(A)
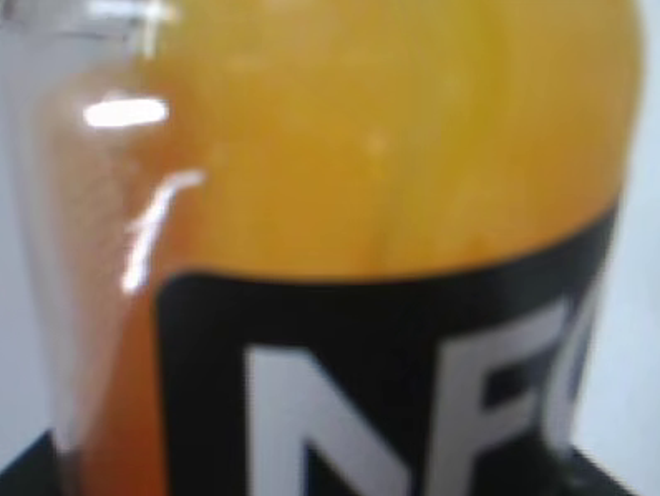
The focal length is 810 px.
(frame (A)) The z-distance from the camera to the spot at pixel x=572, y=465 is 0.098 m.
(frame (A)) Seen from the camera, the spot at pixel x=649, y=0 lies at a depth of 0.199 m.
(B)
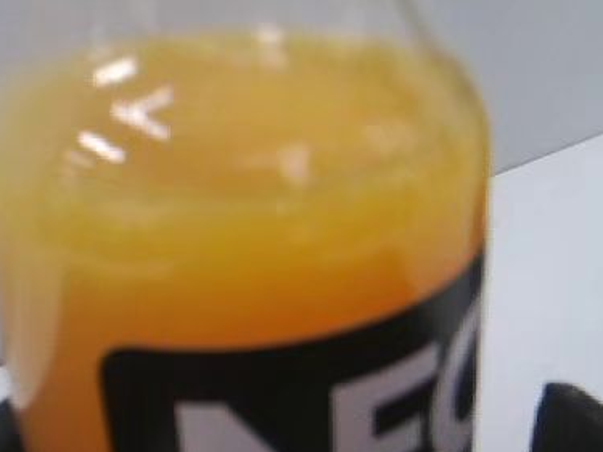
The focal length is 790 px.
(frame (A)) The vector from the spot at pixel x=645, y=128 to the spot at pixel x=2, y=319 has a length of 0.304 m.
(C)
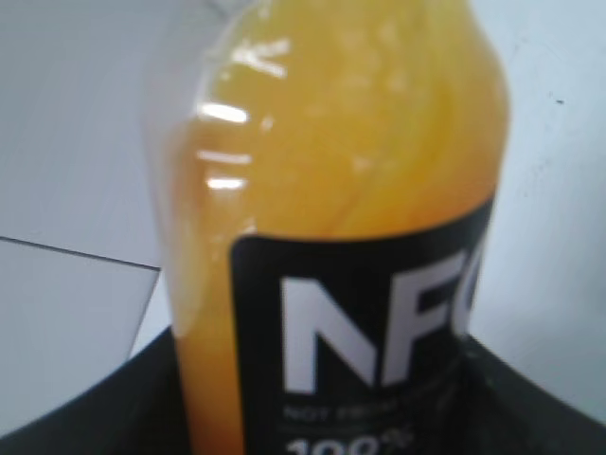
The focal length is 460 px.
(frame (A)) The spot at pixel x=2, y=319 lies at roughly 0.385 m from the camera.
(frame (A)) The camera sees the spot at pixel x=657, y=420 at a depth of 0.197 m.
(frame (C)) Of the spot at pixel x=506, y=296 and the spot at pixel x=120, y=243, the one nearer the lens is the spot at pixel x=506, y=296.
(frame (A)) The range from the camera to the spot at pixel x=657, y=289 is 0.197 m.
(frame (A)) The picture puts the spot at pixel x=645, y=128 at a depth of 0.199 m.
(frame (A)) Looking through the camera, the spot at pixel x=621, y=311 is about 0.205 m away.
